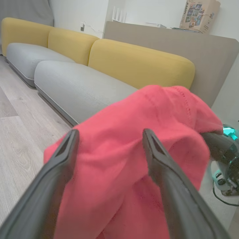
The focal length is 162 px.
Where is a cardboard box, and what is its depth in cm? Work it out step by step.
Pixel: (200, 15)
Opposite edges: (183, 10), (214, 19)
Size in the image = sqrt((214 - 183)^2 + (19 - 10)^2) = 32 px
True size ≈ 28.7 cm
Depth = focal length * true size / size in the image = 162 * 28.7 / 32 = 145.3 cm
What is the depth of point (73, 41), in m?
2.031
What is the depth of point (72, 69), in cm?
139.3
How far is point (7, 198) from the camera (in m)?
0.641
